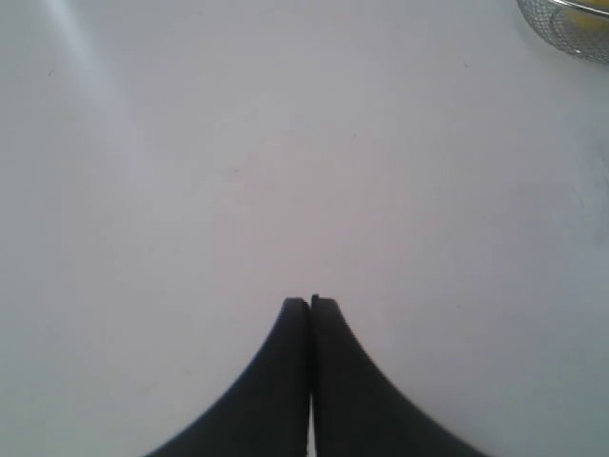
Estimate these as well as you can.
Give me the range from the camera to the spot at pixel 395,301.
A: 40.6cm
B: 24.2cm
B
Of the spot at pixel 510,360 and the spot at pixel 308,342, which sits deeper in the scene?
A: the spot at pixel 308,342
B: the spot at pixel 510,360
B
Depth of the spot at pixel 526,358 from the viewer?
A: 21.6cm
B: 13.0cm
A
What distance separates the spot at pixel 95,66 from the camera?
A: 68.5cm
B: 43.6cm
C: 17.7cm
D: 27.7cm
B
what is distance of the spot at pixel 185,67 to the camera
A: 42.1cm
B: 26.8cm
A
